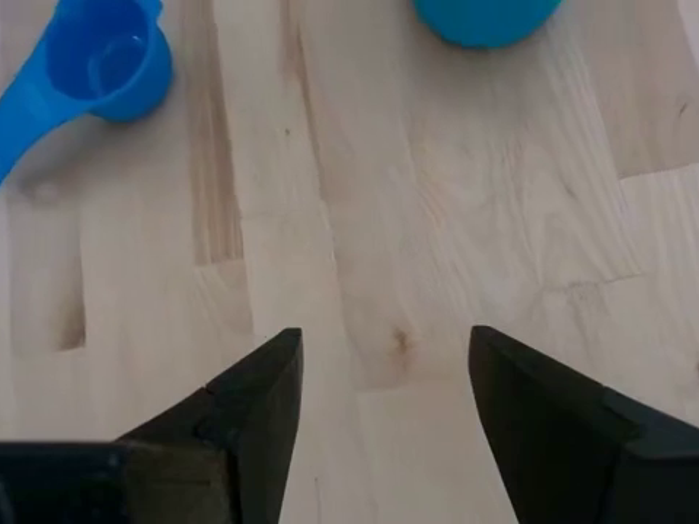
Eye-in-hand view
Q: Need depth of the point at [242, 325] from the camera.
A: ~23.8 centimetres
Q: Estimate the camera's range to the point at [689, 405].
A: ~20.5 centimetres
Q: i need the depth for the point at [115, 386]
A: ~24.3 centimetres
Q: distance camera the point at [606, 280]
A: ~21.8 centimetres
Q: Checking: how far is the point at [526, 497] from my camera right now?
A: ~8.0 centimetres
Q: If I'm looking through this camera, how far away is the point at [340, 313]?
A: ~23.2 centimetres
Q: Guess how far the point at [459, 262] is from the lens.
A: ~22.8 centimetres
